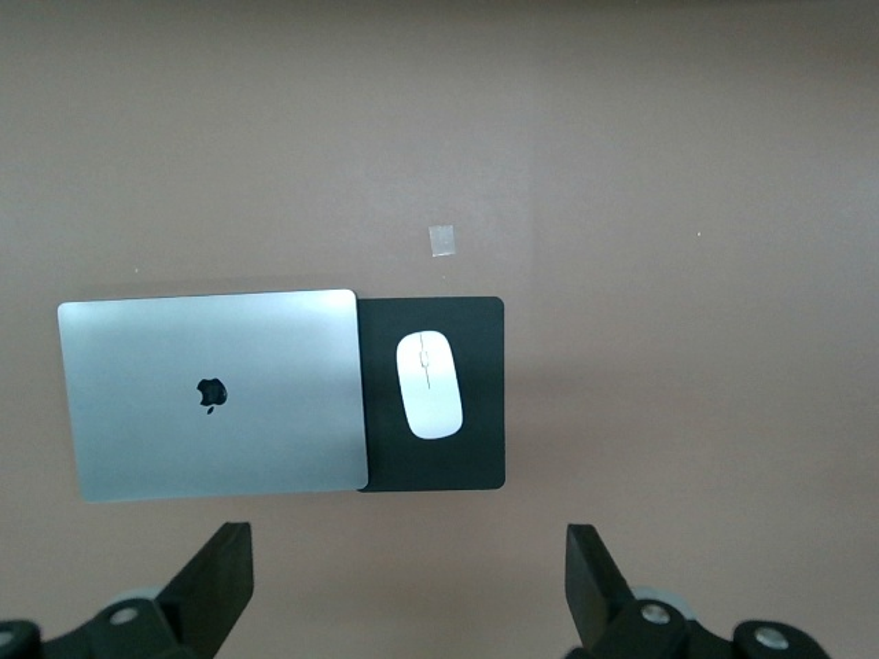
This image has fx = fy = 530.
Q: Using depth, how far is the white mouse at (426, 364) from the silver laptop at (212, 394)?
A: 222 mm.
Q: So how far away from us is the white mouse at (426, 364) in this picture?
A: 537 mm.
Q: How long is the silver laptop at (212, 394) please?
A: 299 mm.
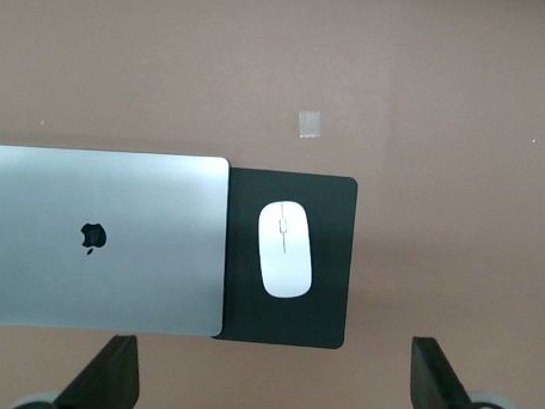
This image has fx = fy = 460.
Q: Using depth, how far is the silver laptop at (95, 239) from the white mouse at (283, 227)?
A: 220 mm.
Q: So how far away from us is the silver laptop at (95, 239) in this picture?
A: 535 mm.
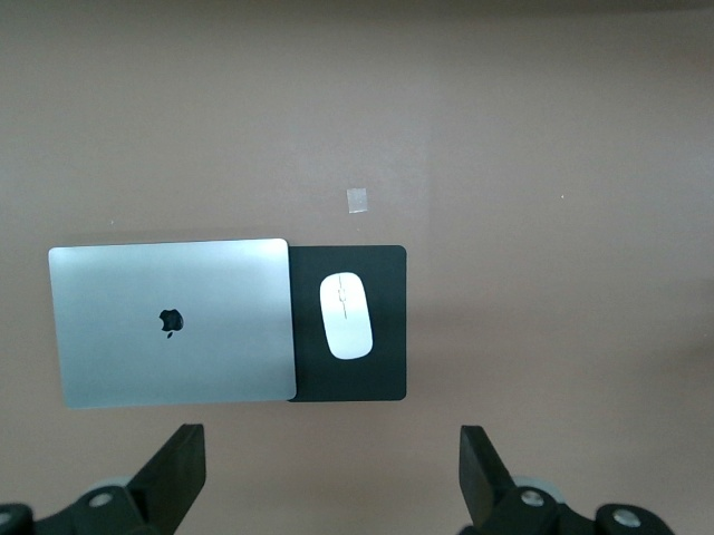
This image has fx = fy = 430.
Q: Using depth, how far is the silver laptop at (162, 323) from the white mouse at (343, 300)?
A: 233 mm.
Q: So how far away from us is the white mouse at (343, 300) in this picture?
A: 544 mm.
